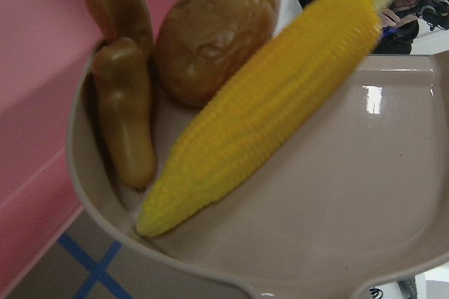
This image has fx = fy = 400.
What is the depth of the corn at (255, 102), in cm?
17.8
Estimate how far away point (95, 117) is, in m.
0.167
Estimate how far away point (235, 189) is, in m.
0.177
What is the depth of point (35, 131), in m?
0.309
